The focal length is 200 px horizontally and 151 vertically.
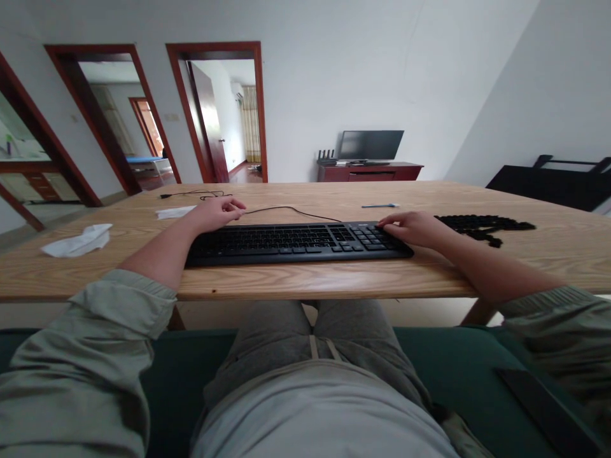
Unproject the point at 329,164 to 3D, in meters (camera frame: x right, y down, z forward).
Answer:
(0.262, -1.010, 2.378)

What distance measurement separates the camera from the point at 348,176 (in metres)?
2.379

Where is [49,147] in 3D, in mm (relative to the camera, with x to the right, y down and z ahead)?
(-2602, -1097, 1618)

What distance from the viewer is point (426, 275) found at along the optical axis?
33.7 cm

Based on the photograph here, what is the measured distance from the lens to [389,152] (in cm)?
255.4

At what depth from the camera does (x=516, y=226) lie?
53.0cm

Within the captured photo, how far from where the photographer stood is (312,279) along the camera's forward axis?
31.0 cm

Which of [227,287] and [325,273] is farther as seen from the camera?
[325,273]

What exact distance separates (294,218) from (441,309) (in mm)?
1054

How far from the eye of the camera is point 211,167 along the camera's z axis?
2.650 metres

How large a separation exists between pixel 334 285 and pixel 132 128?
7.317 m

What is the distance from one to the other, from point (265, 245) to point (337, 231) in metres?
0.160

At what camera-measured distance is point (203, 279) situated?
0.286 metres

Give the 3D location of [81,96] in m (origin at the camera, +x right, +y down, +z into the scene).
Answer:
(-2.282, -1.785, 1.654)

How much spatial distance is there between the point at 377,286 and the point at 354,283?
0.032 metres

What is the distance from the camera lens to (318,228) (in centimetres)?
43.8

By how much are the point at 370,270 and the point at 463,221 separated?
14.08 inches

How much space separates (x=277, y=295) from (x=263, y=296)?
0.77 inches

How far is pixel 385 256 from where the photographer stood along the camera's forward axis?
37.5 cm
